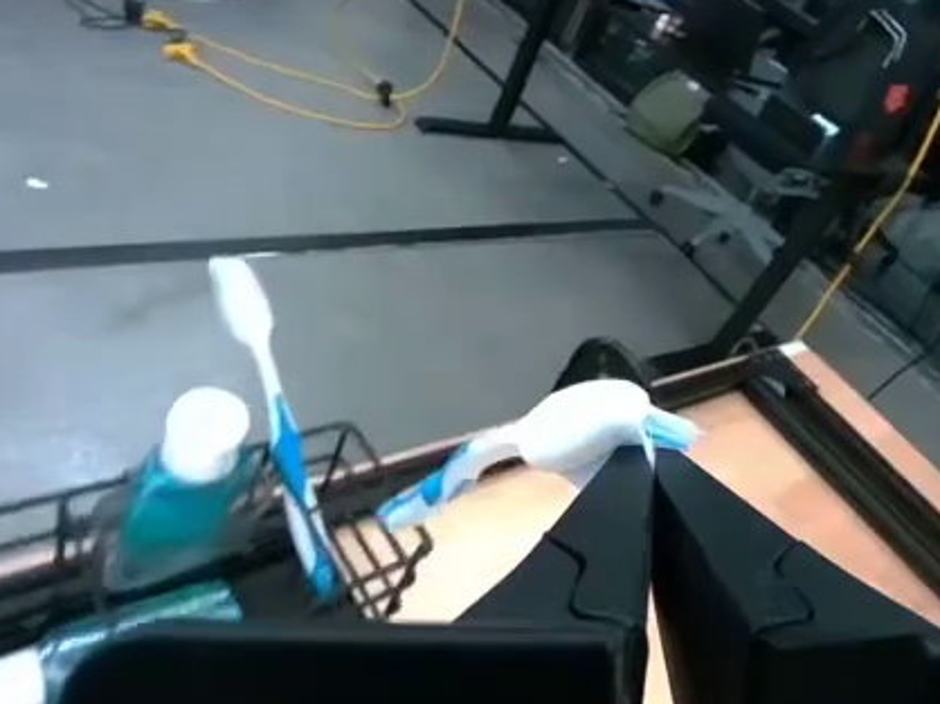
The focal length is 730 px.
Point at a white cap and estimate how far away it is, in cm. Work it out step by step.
Location: (205, 421)
Opposite edges: (189, 479), (218, 390)
Apparent size = sqrt((218 - 189)**2 + (479 - 390)**2) = 94 px
Actual size ~ 2.9 cm
Distance = focal length * actual size / apparent size = 730 * 2.9 / 94 = 22.5 cm
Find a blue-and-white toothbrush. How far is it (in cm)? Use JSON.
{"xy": [241, 298], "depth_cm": 24.5}
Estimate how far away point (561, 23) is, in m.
4.29
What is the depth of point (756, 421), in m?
0.66
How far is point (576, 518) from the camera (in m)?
0.08
